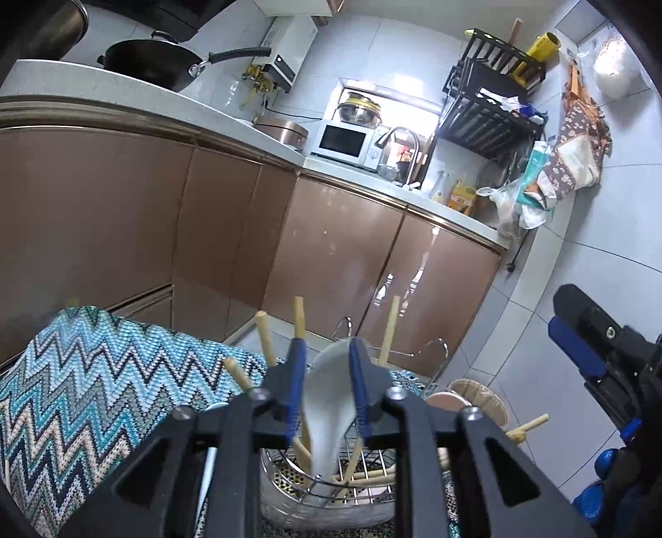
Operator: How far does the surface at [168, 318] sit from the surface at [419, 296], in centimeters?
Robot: 89 cm
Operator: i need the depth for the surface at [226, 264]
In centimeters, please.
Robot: 72 cm
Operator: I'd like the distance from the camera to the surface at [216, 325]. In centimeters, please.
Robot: 78 cm
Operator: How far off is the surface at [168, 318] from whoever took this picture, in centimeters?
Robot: 52 cm
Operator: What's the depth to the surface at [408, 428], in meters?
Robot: 0.06 m
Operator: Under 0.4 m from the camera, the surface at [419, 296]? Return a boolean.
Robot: false
